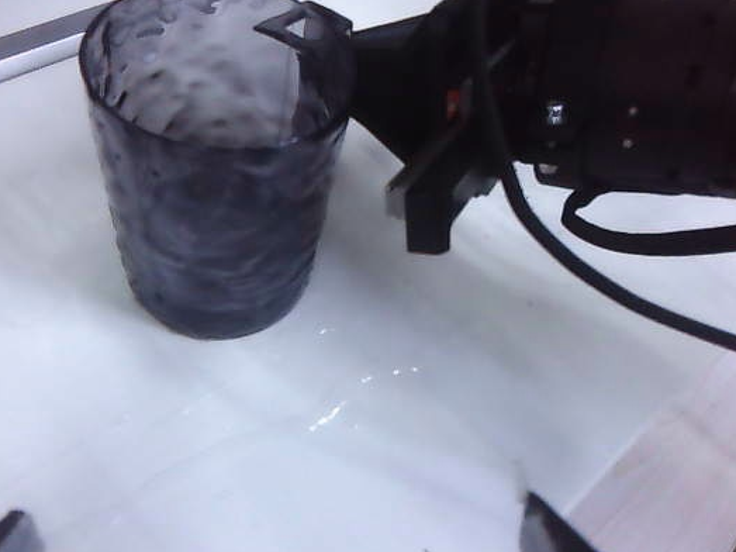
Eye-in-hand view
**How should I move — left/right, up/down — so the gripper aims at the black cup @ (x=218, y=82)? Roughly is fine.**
32 millimetres to the left / 29 millimetres up.

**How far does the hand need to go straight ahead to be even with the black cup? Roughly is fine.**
156 millimetres.

